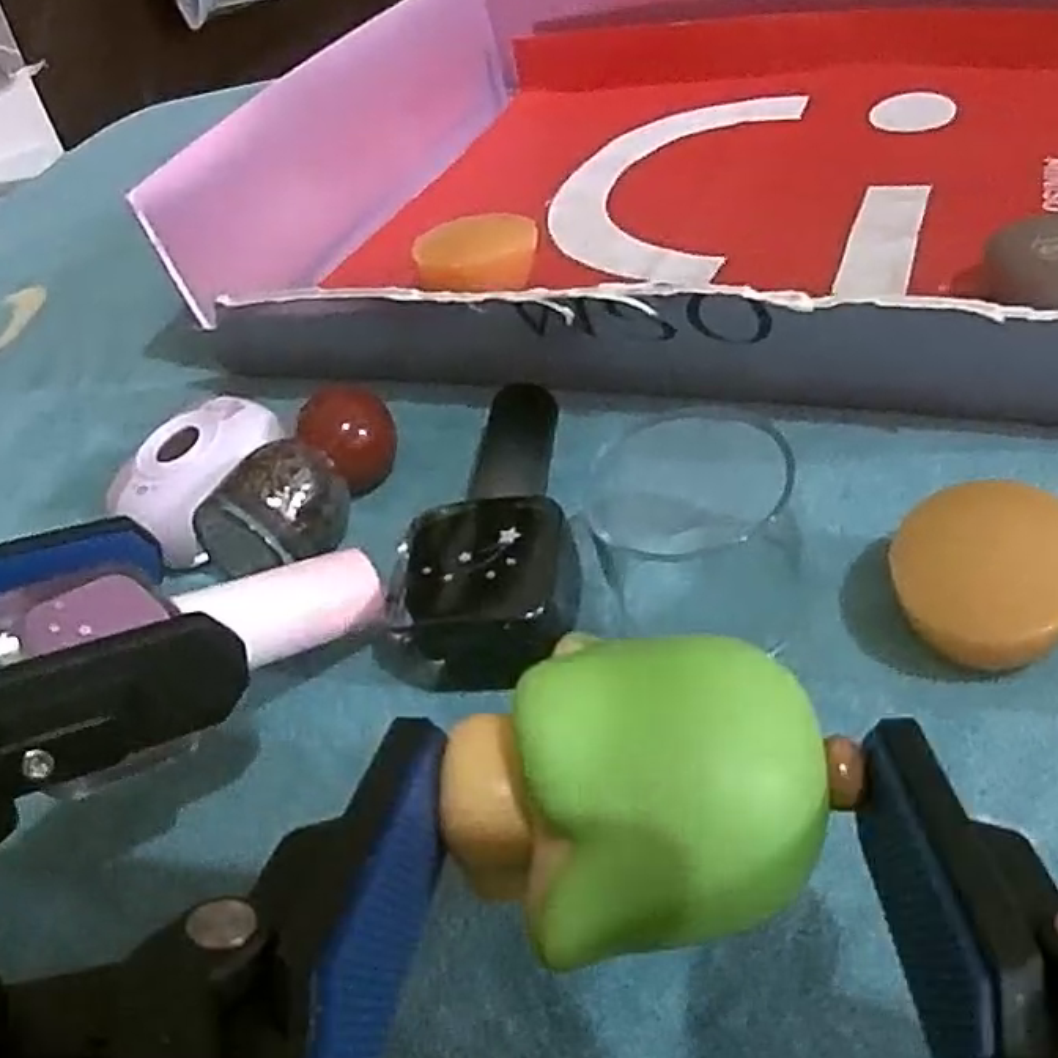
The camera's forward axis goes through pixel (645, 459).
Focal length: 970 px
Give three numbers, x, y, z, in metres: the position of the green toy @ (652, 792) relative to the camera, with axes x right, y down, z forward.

(0.000, 0.030, 0.096)

